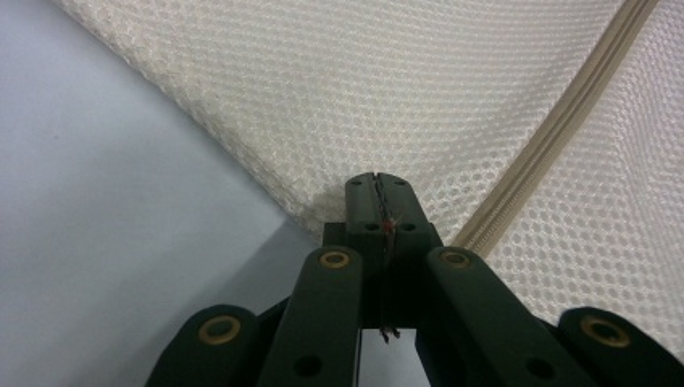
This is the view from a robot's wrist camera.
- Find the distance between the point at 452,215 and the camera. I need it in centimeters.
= 10.5
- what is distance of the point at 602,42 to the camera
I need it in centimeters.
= 16.6
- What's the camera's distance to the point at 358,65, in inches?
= 5.1
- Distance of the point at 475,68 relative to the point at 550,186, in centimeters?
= 5.6
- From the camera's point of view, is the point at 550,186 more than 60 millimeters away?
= Yes
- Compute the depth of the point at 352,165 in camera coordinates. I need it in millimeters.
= 118
